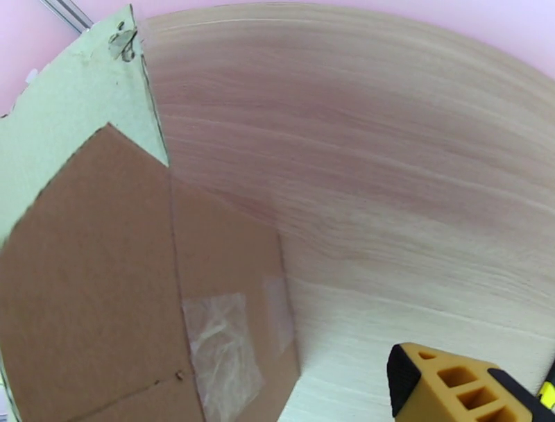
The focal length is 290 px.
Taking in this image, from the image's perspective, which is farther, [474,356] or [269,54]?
[269,54]

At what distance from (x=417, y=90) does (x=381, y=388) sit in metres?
0.282

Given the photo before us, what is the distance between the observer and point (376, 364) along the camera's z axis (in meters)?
0.213

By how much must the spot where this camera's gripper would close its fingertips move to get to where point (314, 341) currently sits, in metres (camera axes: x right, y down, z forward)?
(0.021, 0.053, 0.138)

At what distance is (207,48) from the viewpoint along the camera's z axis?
31.7cm

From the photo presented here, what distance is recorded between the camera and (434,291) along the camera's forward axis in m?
0.215

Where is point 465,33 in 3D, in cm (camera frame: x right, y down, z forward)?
(22.5, -23.3, 25.0)

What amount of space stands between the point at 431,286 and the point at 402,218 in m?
0.063

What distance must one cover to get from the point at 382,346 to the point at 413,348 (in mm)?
153

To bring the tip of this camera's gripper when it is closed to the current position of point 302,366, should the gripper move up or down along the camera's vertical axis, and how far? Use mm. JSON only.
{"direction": "down", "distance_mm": 76}

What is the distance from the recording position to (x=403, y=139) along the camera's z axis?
9.62 inches

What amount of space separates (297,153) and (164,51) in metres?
0.270

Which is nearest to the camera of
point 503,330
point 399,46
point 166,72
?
point 503,330

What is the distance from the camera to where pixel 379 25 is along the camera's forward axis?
274 mm

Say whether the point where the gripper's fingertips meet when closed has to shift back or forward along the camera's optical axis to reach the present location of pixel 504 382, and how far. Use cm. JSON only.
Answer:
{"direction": "back", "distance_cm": 3.8}

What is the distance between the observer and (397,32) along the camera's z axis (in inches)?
10.53

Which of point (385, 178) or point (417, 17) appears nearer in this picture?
point (385, 178)

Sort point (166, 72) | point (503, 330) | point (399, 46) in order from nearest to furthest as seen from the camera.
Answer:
point (503, 330)
point (399, 46)
point (166, 72)

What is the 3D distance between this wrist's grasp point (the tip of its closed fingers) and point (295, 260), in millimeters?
155

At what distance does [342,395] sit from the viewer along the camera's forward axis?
0.699 feet

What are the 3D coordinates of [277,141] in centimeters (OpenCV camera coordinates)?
(-0.8, -7.3, 26.9)

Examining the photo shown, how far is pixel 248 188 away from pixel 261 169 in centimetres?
2.1

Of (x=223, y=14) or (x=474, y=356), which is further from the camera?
(x=223, y=14)

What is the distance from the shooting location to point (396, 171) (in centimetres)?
24.1

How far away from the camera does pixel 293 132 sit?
0.267 m

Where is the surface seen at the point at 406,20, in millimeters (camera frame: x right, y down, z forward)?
(147, -244, 270)

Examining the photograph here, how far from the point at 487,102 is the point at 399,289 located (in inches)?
8.61
